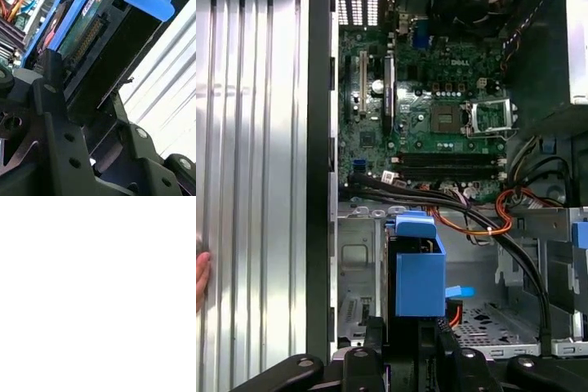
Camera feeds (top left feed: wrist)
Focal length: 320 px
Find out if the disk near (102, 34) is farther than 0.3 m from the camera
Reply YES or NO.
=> NO
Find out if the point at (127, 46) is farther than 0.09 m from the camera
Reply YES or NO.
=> YES
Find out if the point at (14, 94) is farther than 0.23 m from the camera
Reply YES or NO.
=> NO
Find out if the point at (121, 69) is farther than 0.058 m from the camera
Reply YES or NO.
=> YES
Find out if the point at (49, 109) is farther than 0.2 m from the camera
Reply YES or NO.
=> NO
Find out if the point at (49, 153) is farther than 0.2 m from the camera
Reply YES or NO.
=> NO
